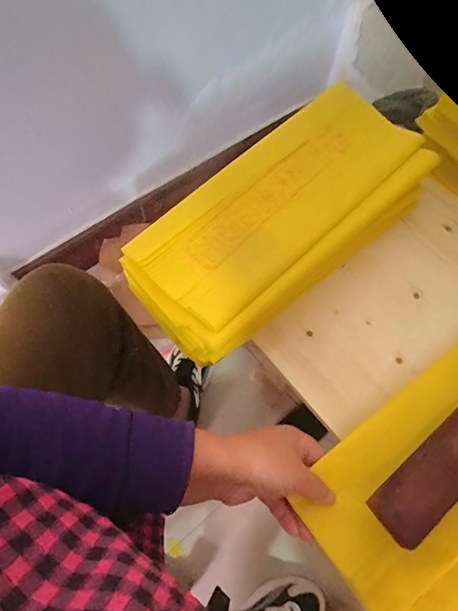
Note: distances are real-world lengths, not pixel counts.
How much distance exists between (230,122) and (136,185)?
27.2 centimetres

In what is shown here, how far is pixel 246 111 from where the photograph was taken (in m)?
0.97

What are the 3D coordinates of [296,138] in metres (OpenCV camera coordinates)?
(0.080, -0.196, 0.476)

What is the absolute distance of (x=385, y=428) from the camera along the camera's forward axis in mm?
389

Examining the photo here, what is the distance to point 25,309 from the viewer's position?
460 millimetres

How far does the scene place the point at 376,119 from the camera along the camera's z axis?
0.52m

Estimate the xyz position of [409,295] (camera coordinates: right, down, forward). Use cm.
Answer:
(22.5, -1.3, 50.4)

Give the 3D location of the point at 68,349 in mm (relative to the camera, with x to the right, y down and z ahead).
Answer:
(-202, 56, 509)

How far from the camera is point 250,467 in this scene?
1.052 feet

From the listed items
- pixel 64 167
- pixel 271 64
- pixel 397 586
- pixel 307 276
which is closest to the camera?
pixel 397 586

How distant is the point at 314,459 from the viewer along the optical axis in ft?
1.24

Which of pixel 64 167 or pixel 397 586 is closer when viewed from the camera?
pixel 397 586

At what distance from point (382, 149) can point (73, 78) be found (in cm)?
43.1

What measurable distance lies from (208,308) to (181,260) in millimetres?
57

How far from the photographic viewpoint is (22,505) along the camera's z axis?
0.670 feet

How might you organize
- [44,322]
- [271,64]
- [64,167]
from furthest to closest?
[271,64] → [64,167] → [44,322]

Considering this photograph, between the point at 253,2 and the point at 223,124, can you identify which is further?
the point at 223,124

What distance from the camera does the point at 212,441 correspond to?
0.33 meters

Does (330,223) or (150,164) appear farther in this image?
(150,164)

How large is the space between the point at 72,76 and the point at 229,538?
782 millimetres

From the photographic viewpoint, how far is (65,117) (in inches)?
24.32

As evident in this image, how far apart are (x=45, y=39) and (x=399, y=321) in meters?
0.52

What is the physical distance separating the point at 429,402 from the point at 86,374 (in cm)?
40.4
